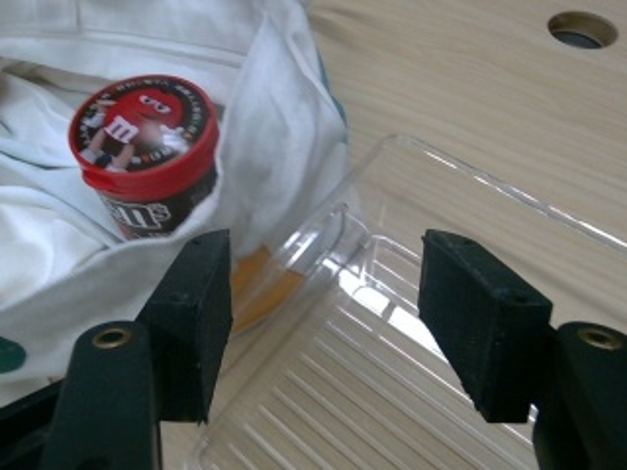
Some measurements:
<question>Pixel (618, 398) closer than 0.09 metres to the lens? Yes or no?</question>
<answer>yes</answer>
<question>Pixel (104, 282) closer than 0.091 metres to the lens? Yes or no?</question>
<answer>no</answer>
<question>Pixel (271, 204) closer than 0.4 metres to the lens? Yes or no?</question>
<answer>yes</answer>
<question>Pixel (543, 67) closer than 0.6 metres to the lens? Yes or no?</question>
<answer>yes</answer>
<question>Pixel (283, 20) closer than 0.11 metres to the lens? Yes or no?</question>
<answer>no</answer>
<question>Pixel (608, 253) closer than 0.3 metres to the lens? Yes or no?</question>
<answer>yes</answer>
